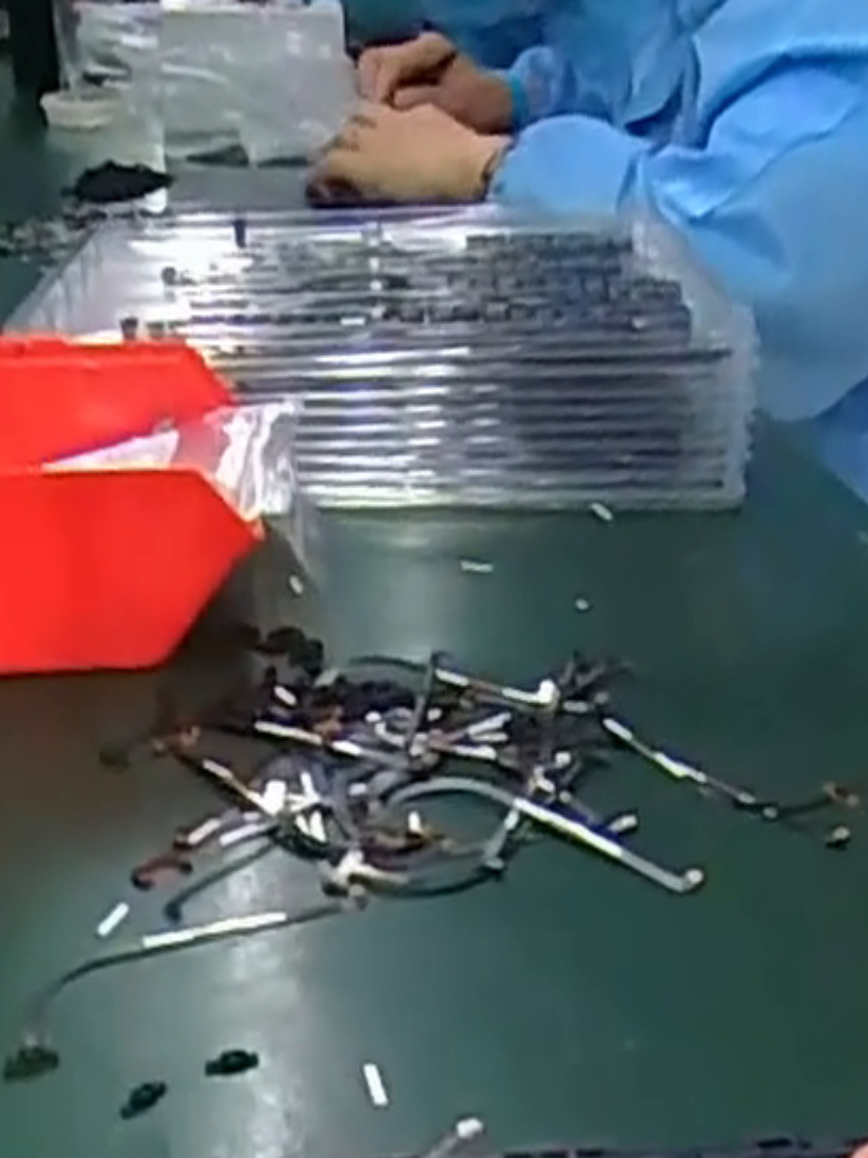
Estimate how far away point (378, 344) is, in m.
0.61
